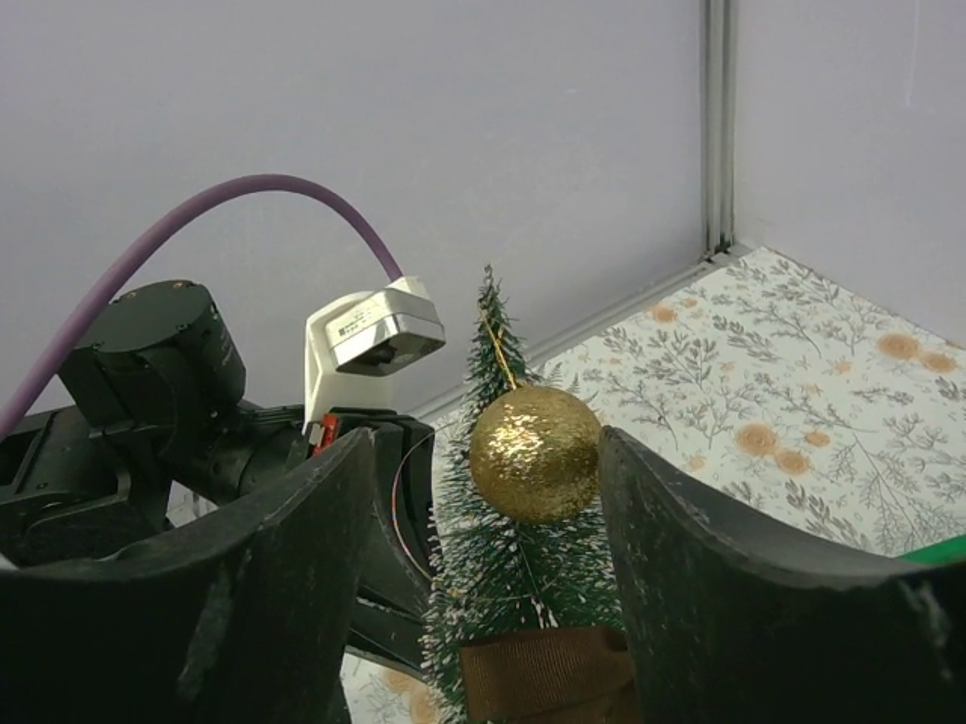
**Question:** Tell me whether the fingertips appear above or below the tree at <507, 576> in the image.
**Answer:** The fingertips appear above the tree at <507, 576> in the image.

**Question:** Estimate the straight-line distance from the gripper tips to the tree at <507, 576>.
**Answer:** Something like 5.1 cm.

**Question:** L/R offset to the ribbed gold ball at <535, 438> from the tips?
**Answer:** For the ribbed gold ball at <535, 438>: 1.3 cm right.

